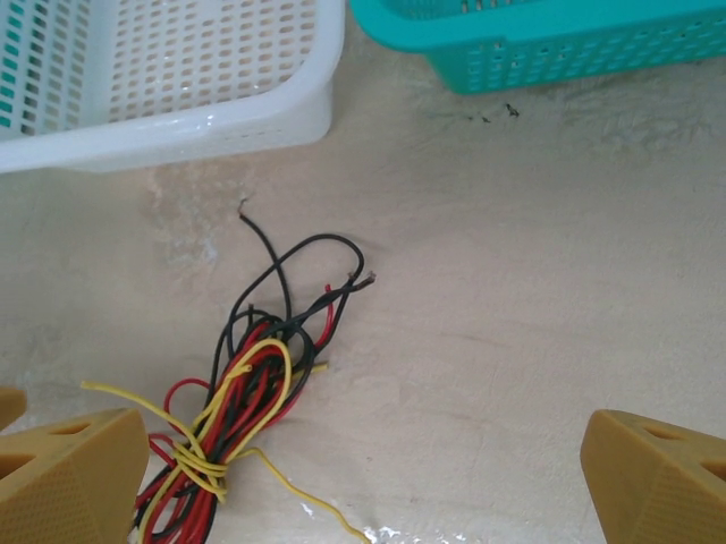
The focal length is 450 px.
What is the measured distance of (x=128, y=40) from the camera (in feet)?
1.148

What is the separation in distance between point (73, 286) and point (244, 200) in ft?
0.492

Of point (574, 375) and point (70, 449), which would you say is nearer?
point (70, 449)

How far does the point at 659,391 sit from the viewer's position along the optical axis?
0.746ft

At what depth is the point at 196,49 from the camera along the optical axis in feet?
1.087

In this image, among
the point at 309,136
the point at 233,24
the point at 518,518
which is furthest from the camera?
the point at 233,24

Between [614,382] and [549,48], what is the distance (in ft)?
0.563

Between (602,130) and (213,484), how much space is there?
29.7 centimetres

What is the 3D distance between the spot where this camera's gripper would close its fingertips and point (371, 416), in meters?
0.176

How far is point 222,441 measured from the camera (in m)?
0.248

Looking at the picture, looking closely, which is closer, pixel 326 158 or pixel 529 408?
pixel 529 408

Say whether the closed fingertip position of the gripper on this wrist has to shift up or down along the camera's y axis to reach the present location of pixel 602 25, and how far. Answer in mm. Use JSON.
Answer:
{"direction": "up", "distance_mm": 123}

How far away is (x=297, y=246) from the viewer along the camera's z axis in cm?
28.9

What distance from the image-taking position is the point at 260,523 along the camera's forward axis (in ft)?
0.876

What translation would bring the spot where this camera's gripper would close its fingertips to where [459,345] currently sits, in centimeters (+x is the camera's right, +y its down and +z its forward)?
(5.6, 1.0, 16.2)

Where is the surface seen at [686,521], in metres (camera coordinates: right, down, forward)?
(0.048, 0.037, 0.065)

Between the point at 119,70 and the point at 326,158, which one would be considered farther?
the point at 119,70

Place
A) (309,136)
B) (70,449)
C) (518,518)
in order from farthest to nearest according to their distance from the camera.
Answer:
(309,136), (518,518), (70,449)

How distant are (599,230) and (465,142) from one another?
9.3 cm

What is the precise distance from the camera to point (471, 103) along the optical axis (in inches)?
10.97

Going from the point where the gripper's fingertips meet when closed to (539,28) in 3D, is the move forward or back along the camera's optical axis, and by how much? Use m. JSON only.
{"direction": "forward", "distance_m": 0.073}

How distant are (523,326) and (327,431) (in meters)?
0.130

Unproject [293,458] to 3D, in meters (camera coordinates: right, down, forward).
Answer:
(-0.041, 0.114, 0.269)

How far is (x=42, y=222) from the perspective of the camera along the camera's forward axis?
0.349m

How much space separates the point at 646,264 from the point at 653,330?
0.115ft

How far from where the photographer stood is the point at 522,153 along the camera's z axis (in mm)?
265

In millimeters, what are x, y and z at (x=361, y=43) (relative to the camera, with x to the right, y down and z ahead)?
(1, -155, 305)
